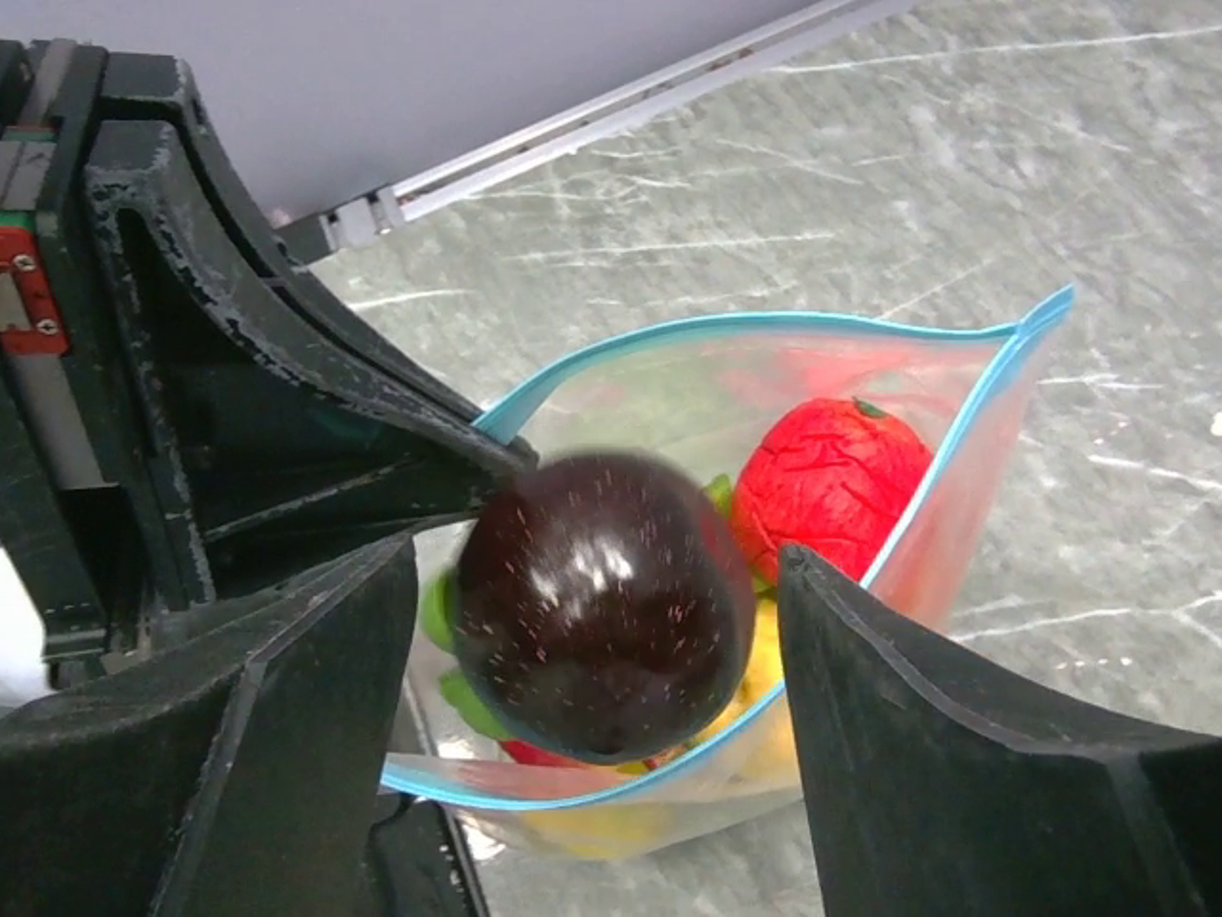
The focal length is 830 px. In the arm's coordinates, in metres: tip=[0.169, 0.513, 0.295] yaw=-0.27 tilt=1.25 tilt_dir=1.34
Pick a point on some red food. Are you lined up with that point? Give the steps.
Red food: at (831, 478)
Where the gripper would land if it went straight down: (594, 562)
Gap right in the image ≈ 0.055 m
Gap up in the image ≈ 0.048 m
Image right, in the arm's axes = (cos(yaw), sin(yaw)) = (cos(-0.27), sin(-0.27)) = (0.964, -0.267)
Image up, in the arm's axes = (-sin(yaw), cos(yaw)) = (0.267, 0.964)
Move = gap right × image right + gap up × image up = 0.055 × (0.964, -0.267) + 0.048 × (0.267, 0.964) = (0.066, 0.032) m
Goal = tip + move = (0.169, 0.513) + (0.066, 0.032) = (0.235, 0.545) m
Distance to move = √(0.066² + 0.032²) = 0.073 m
Lined up (within 0.02 m)? 0.073 ≥ 0.02, so no
